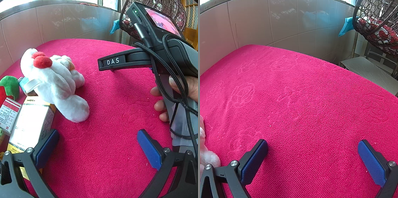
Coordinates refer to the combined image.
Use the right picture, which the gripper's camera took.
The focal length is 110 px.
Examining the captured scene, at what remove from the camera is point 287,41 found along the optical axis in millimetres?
568

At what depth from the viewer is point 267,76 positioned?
203 millimetres

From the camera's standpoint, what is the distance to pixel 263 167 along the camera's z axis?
0.318 feet

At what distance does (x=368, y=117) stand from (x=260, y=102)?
0.522ft

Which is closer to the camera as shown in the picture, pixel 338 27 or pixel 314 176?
pixel 314 176

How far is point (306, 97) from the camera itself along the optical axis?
15.6 cm

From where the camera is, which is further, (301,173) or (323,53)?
(323,53)

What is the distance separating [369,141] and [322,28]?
0.882 m

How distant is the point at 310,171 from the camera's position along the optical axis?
0.298ft

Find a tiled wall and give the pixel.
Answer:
[253, 19]

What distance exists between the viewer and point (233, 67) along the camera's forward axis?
0.255 metres

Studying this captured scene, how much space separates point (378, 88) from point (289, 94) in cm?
15.8

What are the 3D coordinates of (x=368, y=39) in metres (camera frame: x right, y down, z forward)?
(0.519, -0.482, 0.623)

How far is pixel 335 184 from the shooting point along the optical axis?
0.078 meters

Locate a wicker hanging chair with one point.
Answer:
[397, 21]

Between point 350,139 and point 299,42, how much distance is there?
0.680 metres

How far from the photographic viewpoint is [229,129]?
133 millimetres

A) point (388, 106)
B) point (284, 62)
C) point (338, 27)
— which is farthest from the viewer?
point (338, 27)

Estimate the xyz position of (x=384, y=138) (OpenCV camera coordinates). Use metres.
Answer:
(0.106, 0.048, 0.099)
